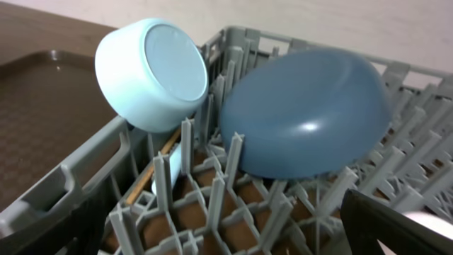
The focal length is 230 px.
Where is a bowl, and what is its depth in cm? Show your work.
Position in the image: (153, 74)
Opposite edges: (124, 27), (180, 122)
Size in the image = sqrt((180 - 124)^2 + (122 - 27)^2) = 110 px
Physical size: about 10.2 cm
Distance from the camera = focal length * physical size / size in the image = 230 * 10.2 / 110 = 21.3 cm
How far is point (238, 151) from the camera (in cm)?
22.9
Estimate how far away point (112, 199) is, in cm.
23.0
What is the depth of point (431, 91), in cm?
38.0
